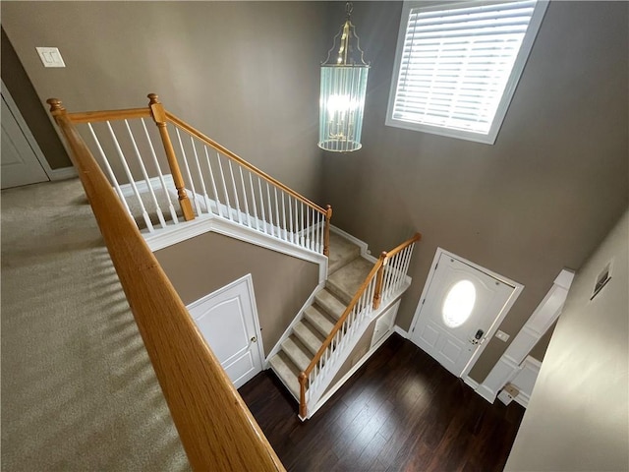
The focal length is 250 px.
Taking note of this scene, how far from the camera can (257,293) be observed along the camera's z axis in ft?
10.3

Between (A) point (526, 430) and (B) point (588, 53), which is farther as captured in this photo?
(B) point (588, 53)

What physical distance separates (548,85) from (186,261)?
3.45m

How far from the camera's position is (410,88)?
297 cm

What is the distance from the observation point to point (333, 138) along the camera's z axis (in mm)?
2514

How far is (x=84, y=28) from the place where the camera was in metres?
2.00

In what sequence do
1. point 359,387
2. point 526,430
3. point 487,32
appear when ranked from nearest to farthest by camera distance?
1. point 526,430
2. point 487,32
3. point 359,387

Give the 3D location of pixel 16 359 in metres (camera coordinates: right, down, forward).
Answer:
(-1.07, 0.44, 0.91)

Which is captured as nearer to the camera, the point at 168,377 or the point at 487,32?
the point at 168,377

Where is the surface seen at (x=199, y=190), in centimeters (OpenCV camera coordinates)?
(-141, -56, 311)

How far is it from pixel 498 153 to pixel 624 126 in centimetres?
80

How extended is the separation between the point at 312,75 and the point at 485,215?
2902 millimetres

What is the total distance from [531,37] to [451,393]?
4.10 metres

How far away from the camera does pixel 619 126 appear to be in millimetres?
1917

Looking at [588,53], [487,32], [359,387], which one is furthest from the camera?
[359,387]

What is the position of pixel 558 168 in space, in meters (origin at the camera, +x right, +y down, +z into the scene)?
(2.16, -0.60, 2.25)

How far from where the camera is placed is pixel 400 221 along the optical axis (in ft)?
11.9

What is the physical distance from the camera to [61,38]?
6.41ft

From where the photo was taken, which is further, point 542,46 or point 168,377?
point 542,46

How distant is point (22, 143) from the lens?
98.4 inches

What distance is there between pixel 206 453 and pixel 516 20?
333cm

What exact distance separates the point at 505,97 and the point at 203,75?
299 centimetres

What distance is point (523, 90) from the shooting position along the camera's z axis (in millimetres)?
2260
